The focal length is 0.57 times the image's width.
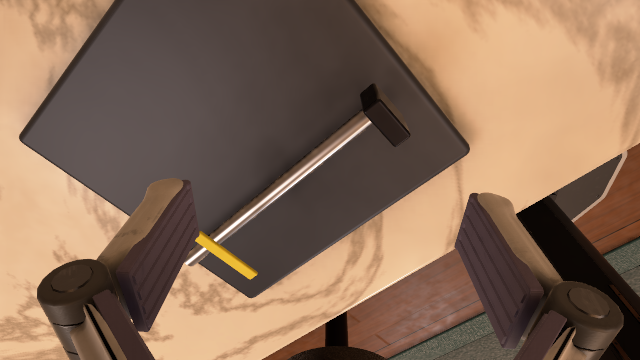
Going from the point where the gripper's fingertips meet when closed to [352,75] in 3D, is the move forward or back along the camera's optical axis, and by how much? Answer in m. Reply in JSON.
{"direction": "forward", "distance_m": 0.102}

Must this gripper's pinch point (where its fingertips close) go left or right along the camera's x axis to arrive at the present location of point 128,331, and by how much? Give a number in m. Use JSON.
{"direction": "left", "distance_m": 0.043}

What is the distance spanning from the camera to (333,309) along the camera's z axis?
0.38 meters

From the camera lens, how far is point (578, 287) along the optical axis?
91mm

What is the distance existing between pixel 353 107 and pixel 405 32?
5.7 centimetres

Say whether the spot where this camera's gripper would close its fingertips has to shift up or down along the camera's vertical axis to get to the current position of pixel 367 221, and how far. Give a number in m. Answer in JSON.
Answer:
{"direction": "down", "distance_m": 0.022}

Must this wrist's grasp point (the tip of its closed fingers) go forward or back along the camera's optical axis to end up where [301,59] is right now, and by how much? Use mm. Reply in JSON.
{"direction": "forward", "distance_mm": 97}

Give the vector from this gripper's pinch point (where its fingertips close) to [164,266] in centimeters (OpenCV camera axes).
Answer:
(-5.0, 1.4, -2.4)

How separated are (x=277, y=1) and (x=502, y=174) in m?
0.21

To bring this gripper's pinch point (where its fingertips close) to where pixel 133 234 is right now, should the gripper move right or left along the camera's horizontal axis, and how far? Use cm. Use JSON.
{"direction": "left", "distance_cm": 5.4}

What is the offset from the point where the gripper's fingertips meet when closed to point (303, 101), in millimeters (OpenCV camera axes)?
(-14, -64, 111)

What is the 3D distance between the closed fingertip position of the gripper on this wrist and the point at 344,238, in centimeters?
19.9

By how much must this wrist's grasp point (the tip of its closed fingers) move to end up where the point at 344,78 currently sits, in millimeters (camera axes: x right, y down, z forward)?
(13, -77, 103)

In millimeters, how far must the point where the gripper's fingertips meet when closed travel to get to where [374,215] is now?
167

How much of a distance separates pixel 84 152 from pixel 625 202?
180.8 centimetres

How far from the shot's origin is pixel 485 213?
0.389 feet

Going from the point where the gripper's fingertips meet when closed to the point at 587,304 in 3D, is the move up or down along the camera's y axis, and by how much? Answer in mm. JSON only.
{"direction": "down", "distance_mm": 17}

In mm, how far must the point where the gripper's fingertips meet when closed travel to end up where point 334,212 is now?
160

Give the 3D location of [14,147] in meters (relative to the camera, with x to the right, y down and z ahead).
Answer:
(-0.237, -0.025, 0.289)

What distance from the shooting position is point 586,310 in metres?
0.09
